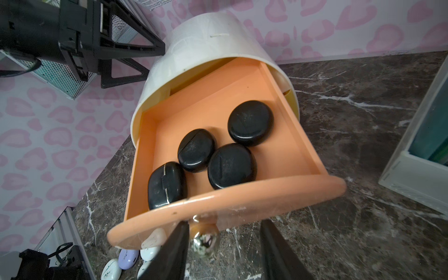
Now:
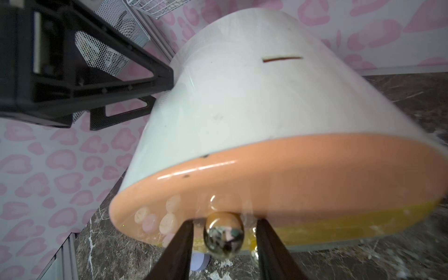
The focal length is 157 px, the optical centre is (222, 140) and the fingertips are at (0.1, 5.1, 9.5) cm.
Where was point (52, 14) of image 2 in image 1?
[107, 4]
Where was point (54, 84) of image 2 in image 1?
[107, 39]
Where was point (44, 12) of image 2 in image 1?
[104, 3]
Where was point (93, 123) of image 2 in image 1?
[104, 81]
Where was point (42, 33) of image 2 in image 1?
[103, 13]
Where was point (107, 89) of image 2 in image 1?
[130, 47]
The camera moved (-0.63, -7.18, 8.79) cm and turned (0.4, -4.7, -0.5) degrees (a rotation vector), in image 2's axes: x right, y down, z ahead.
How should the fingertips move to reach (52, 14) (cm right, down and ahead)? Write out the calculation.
Match in image 1: (107, 4)
Lens distortion: small
Corrected for the turn = (107, 4) rotated by (-0.4, 4.7, 0.5) degrees = (127, 12)
Parallax in x = 127 − 52 = 75 px
Pixels from centre = 127 − 222 = -95 px
Depth = (focal length × move right − pixels from centre × move ahead) ÷ parallax = (157 × (-0.63) − (-95) × 8.79) ÷ 75 = (-98.91 − (-835.05)) ÷ 75 = 736.14 ÷ 75 = 9.8 cm
Right of the camera ≈ -10.6 cm
Down from the camera ≈ -7.4 cm
Offset = (right, down, depth) − fingertips = (-10.6, -7.4, 9.8) − (0.1, 5.1, 9.5) = (-10.7, -12.5, 0.3) cm
If I closed now, would that point be between the fingertips? no
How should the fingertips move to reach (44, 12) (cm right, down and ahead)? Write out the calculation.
Match in image 1: (104, 3)
Lens distortion: small
Corrected for the turn = (104, 3) rotated by (-0.4, 4.7, 0.5) degrees = (125, 11)
Parallax in x = 125 − 44 = 81 px
Pixels from centre = 125 − 222 = -97 px
Depth = (focal length × move right − pixels from centre × move ahead) ÷ parallax = (157 × (-0.63) − (-97) × 8.79) ÷ 81 = (-98.91 − (-852.63)) ÷ 81 = 753.72 ÷ 81 = 9.3 cm
Right of the camera ≈ -10.6 cm
Down from the camera ≈ -7.1 cm
Offset = (right, down, depth) − fingertips = (-10.6, -7.1, 9.3) − (0.1, 5.1, 9.5) = (-10.7, -12.2, -0.2) cm
If I closed now, would that point be between the fingertips? no
